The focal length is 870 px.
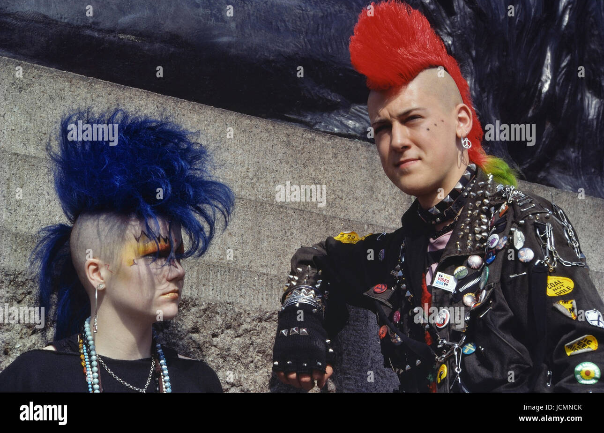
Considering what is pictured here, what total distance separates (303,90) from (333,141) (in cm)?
45

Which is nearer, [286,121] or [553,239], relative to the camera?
[553,239]

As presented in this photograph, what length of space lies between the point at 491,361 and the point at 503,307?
251 mm

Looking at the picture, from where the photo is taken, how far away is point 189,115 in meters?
5.19

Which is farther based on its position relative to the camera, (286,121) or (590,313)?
(286,121)

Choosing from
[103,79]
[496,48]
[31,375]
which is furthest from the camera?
[496,48]

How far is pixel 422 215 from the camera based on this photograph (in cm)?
445

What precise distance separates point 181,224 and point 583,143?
3965mm

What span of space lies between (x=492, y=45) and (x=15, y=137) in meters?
3.53

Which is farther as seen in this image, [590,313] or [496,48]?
[496,48]

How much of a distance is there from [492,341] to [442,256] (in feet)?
1.76

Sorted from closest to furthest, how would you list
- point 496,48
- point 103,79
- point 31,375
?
point 31,375 < point 103,79 < point 496,48

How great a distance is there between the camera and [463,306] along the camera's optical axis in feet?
13.4

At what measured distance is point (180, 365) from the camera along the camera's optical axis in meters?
4.15

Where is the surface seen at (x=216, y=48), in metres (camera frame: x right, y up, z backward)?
(-0.54, 1.05, -5.45)

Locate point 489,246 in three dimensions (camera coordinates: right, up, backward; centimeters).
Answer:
(89, -14, -416)

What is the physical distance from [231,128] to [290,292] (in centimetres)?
123

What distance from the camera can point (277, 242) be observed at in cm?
502

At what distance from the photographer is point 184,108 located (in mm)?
5198

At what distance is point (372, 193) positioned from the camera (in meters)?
5.57

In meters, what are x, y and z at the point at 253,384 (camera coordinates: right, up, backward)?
(-0.26, -0.88, -4.58)

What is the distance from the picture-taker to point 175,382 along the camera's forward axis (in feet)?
13.3

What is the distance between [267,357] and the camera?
4.66 m
